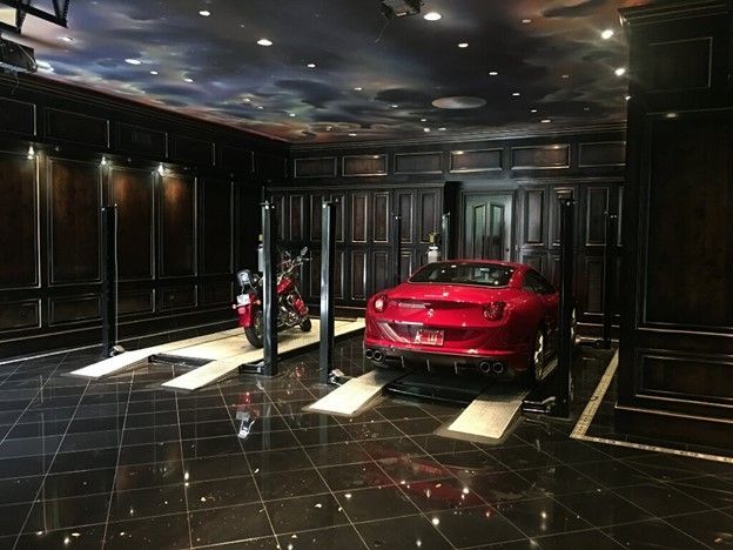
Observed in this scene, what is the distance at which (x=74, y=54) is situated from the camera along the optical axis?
568 cm

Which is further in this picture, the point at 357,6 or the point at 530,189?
the point at 530,189

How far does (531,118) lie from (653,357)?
16.4 ft

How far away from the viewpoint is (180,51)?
548cm

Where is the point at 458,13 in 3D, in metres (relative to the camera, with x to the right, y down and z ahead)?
(0.72, -2.03, 4.50)

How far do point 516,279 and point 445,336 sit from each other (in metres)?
1.00

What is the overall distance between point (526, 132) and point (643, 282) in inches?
216

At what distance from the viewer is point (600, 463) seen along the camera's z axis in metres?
3.65

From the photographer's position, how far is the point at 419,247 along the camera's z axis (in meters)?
9.98

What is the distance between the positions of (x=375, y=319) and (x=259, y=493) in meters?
2.20

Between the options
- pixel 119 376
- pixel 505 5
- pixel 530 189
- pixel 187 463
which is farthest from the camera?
pixel 530 189

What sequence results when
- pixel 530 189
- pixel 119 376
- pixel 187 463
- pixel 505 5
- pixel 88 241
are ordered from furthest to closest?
pixel 530 189
pixel 88 241
pixel 119 376
pixel 505 5
pixel 187 463

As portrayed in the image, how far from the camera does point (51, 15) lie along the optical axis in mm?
4281

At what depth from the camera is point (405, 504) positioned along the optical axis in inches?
120

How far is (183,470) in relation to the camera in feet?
11.4

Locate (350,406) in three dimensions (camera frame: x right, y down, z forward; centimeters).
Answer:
(-13, 107, 475)

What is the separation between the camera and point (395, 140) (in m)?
10.1

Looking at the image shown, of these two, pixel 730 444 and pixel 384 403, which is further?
pixel 384 403

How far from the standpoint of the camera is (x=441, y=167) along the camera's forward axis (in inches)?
390

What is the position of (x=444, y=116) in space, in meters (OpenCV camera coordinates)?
(1.12, -2.26, 8.28)

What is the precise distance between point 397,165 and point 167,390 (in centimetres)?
626

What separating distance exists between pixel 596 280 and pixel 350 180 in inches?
179

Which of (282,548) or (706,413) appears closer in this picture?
(282,548)
